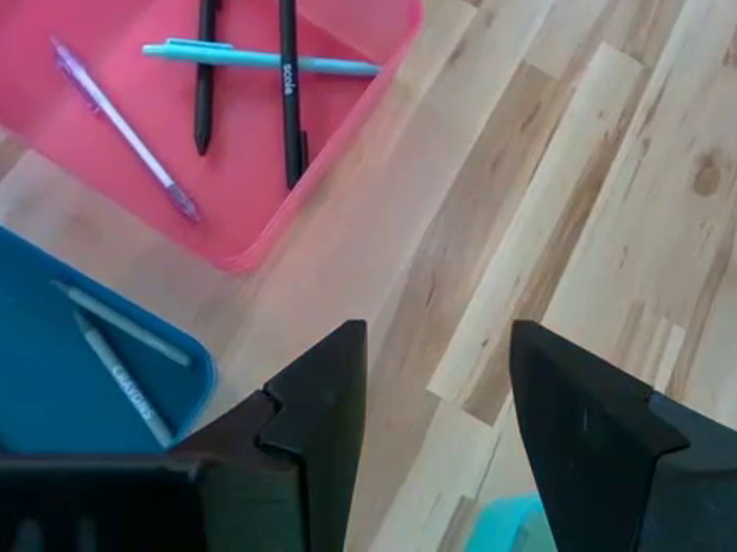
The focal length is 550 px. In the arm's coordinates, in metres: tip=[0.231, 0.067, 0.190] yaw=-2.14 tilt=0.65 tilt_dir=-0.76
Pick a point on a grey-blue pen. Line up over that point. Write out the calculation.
Grey-blue pen: at (69, 64)
Going straight down, the gripper lands at: (363, 392)
Offset right in the picture ~ -0.181 m
Offset up in the picture ~ 0.187 m
Picture right, in the arm's axes = (cos(yaw), sin(yaw)) = (cos(-2.14), sin(-2.14)) = (-0.539, -0.842)
Picture up, in the arm's axes = (-sin(yaw), cos(yaw)) = (0.842, -0.539)
Move = offset right * picture right + offset up * picture up = -0.181 * (-0.539, -0.842) + 0.187 * (0.842, -0.539) = (0.255, 0.052) m
New position = tip + move = (0.231, 0.067) + (0.255, 0.052) = (0.486, 0.119) m
Length of the move = sqrt(0.255**2 + 0.052**2) = 0.260 m
Lined up before moving (within 0.02 m)? 0.260 >= 0.02, so no
